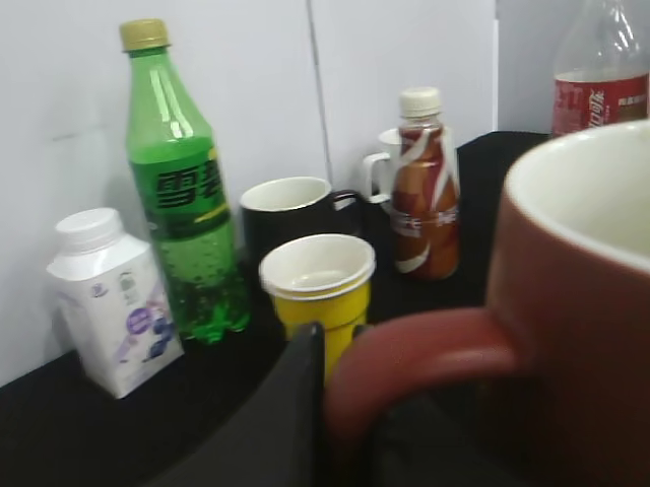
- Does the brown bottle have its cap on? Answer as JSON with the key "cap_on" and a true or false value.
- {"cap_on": true}
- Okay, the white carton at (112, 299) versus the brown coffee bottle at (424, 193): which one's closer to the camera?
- The white carton
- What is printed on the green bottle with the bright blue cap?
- The green bottle's cap is yellowish gold, not blue, and its label has Chinese characters on it.
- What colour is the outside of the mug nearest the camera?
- Dull red
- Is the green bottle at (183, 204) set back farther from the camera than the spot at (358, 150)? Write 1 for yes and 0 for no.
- 0
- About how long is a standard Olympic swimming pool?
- A standard Olympic swimming pool is 50 metres long.
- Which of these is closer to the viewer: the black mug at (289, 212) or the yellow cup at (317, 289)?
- The yellow cup
